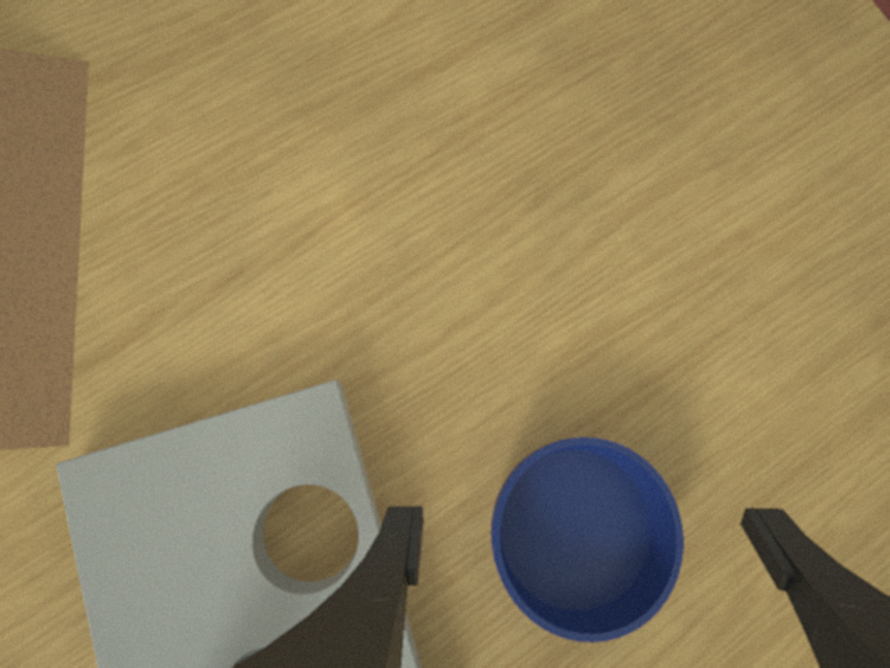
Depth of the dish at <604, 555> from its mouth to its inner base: 1.4 centimetres
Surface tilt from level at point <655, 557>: 75°
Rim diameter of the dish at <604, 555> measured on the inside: 6.0 centimetres
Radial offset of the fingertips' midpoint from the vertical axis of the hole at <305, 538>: 7.0 centimetres
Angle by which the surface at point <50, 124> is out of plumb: 74°
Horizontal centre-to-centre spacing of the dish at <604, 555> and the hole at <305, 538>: 9.4 centimetres
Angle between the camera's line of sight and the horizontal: 80°
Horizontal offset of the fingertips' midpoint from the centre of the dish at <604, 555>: 3.4 centimetres
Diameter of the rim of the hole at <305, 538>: 3.5 centimetres
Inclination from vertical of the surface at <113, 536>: 90°
